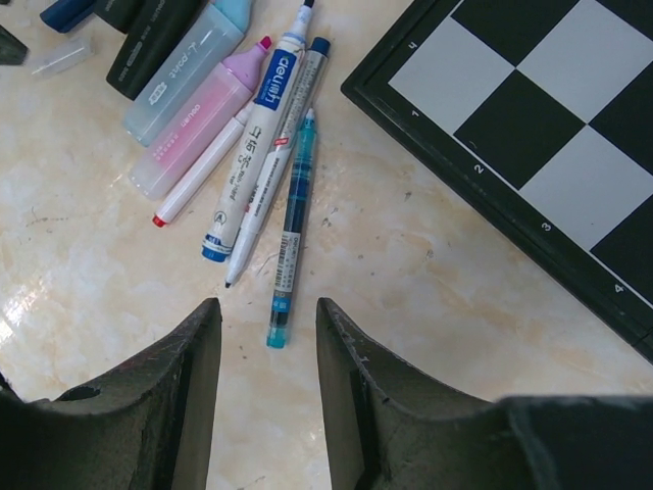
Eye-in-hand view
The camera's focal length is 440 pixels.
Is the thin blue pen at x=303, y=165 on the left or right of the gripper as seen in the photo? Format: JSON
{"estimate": "right"}
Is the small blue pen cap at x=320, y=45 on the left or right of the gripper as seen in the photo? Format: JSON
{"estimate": "right"}
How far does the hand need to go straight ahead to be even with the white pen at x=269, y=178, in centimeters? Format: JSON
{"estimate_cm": 8.7}
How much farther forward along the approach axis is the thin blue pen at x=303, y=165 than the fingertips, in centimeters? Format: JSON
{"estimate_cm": 9.0}
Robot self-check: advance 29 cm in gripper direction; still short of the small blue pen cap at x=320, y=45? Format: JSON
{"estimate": false}
